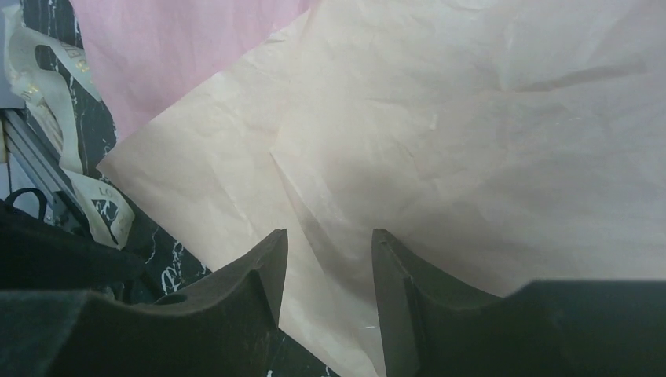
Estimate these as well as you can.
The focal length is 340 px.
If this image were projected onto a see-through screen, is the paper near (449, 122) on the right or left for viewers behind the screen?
left
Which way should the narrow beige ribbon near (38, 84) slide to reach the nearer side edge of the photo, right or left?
left
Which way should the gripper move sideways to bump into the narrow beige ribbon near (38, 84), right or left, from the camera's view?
left
